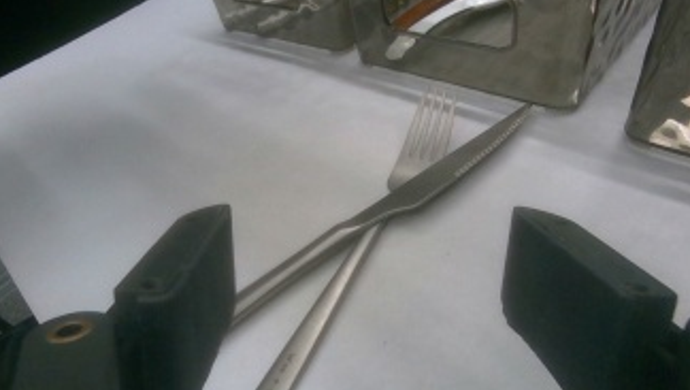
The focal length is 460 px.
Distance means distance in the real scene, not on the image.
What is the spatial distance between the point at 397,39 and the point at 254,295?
18.3cm

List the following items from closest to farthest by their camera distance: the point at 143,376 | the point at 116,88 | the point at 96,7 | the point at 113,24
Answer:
1. the point at 143,376
2. the point at 116,88
3. the point at 113,24
4. the point at 96,7

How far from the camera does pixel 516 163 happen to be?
235 mm

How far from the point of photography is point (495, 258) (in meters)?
0.198

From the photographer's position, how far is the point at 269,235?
233mm

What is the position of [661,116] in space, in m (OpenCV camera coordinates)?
(0.139, -0.035, 0.208)

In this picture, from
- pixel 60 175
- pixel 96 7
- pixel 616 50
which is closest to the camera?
pixel 616 50

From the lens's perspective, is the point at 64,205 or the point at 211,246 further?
the point at 64,205

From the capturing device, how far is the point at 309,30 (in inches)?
13.78

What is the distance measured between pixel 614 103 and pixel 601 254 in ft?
0.679

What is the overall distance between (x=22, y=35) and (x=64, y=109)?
0.867 m

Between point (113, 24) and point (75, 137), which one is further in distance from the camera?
point (113, 24)

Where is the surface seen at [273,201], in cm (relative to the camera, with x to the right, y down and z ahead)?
(-3.9, 0.4, 25.1)

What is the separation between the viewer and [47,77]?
43.1 centimetres

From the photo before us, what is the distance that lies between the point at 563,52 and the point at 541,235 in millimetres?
176

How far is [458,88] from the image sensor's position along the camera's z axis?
11.29 inches

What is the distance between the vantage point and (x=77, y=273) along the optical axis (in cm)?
24.1

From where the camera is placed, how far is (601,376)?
0.072 metres

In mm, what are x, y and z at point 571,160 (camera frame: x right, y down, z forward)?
(110, -16, 229)

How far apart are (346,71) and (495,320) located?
0.690ft

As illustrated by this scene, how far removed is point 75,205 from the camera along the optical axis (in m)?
0.283

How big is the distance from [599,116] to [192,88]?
0.911 feet

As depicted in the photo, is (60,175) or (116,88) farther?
(116,88)
